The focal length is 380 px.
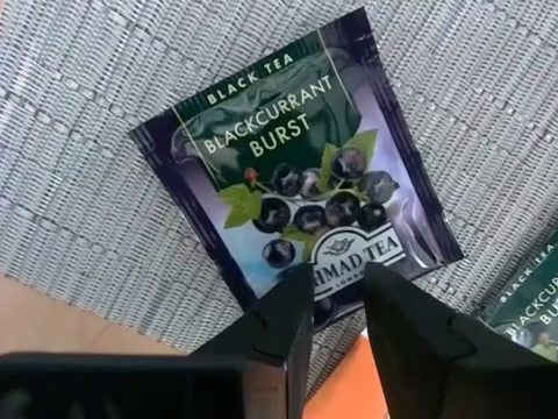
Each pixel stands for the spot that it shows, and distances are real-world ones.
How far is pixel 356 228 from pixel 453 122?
0.04 meters

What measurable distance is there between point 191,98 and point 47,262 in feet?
0.21

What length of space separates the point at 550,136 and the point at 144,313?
141mm

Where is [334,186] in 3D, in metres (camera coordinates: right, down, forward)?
(0.016, -0.007, 0.111)

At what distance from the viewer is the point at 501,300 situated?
0.13 meters

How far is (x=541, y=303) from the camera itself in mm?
126

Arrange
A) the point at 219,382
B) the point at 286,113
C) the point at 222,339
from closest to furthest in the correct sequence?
the point at 219,382 < the point at 222,339 < the point at 286,113

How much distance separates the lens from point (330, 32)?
4.07 inches

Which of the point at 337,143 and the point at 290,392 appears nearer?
the point at 290,392

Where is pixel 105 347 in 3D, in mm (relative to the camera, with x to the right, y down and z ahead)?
(-53, 42, 116)

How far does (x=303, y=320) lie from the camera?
76 millimetres

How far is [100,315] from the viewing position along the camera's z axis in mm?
114

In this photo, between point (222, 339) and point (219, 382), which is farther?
point (222, 339)

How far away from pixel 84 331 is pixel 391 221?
0.10 m

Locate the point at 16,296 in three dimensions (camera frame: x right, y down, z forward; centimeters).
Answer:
(-7.6, 2.5, 11.1)

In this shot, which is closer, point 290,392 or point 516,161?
point 290,392

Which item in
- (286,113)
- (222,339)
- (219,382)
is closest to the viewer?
(219,382)

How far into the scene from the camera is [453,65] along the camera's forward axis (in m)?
0.11

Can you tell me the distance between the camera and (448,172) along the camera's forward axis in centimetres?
11.7

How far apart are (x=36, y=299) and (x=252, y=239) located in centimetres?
6.6

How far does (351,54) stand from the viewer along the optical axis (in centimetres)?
10.5

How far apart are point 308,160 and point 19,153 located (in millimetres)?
79

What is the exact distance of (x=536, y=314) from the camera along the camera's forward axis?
128mm
